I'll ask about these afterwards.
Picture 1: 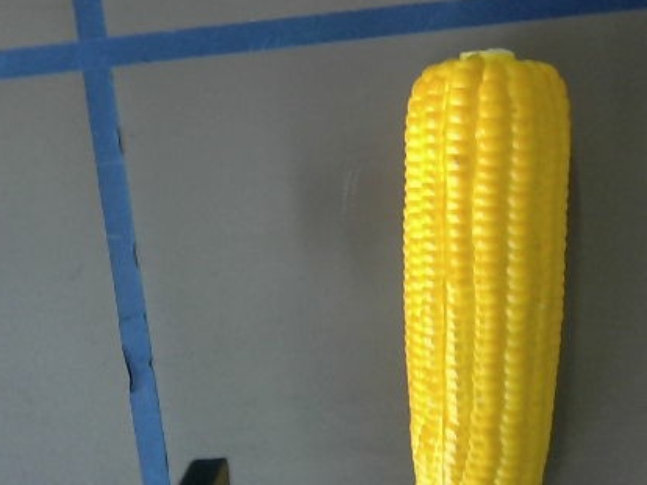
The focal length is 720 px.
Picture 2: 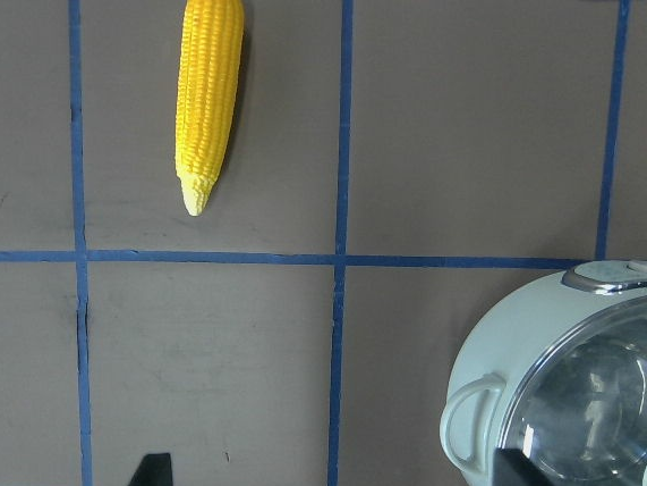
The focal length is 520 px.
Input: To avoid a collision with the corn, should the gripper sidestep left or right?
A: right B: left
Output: A
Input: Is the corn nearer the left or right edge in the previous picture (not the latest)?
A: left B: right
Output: B
